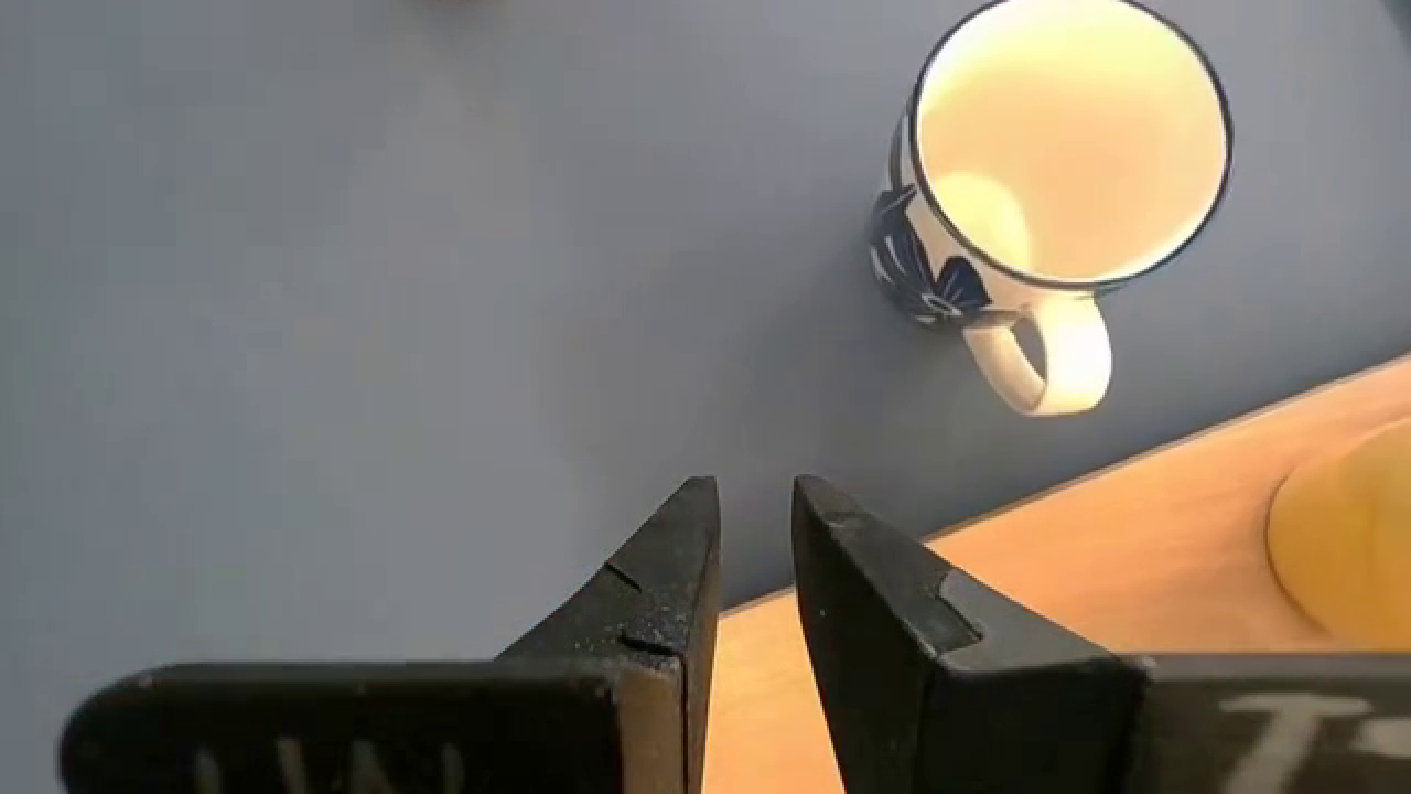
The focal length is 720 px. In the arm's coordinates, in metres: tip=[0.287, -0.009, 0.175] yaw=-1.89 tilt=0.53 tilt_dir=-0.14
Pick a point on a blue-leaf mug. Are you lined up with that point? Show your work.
Blue-leaf mug: pixel (1059, 164)
Going straight down, the gripper lands at: (773, 515)
Offset right in the image ≈ 0.096 m
Offset up in the image ≈ 0.116 m
Image right, in the arm's axes = (cos(yaw), sin(yaw)) = (cos(-1.89), sin(-1.89)) = (-0.314, -0.949)
Image up, in the arm's axes = (-sin(yaw), cos(yaw)) = (0.949, -0.314)
Move = offset right × image right + offset up × image up = 0.096 × (-0.314, -0.949) + 0.116 × (0.949, -0.314) = (0.080, -0.128) m
Target = tip + move = (0.287, -0.009) + (0.080, -0.128) = (0.367, -0.137) m
Length of the move = √(0.080² + (-0.128)²) = 0.151 m
Lined up (within 0.02 m)? 0.151 ≥ 0.02, so no
